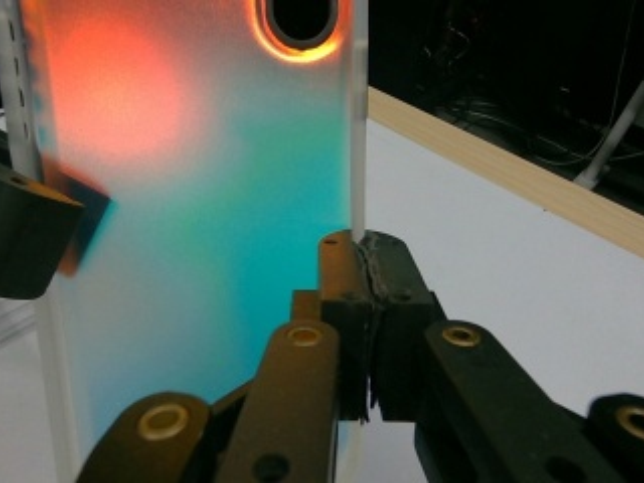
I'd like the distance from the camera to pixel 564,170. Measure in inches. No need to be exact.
64 inches

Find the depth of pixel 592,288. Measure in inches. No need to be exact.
12 inches

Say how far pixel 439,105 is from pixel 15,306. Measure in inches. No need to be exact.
72 inches

